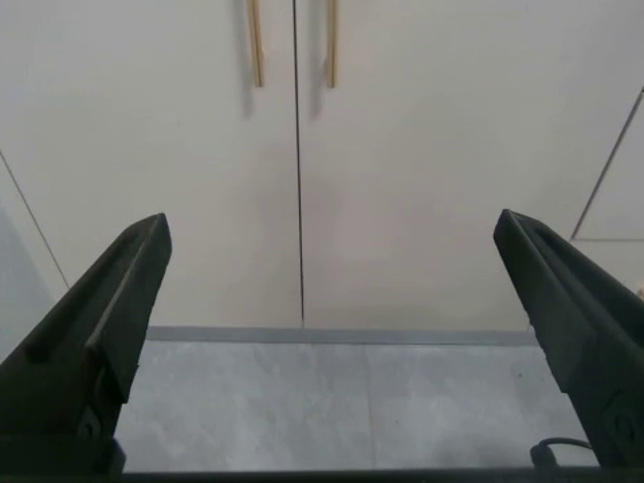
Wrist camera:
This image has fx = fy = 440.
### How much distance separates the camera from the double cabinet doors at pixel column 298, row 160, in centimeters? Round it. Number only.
56

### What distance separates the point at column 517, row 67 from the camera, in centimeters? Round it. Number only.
49

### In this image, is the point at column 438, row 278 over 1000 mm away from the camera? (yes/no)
No.

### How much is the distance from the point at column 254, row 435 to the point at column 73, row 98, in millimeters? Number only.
577

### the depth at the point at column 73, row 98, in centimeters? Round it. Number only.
50

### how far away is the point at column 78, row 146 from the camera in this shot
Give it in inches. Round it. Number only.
21

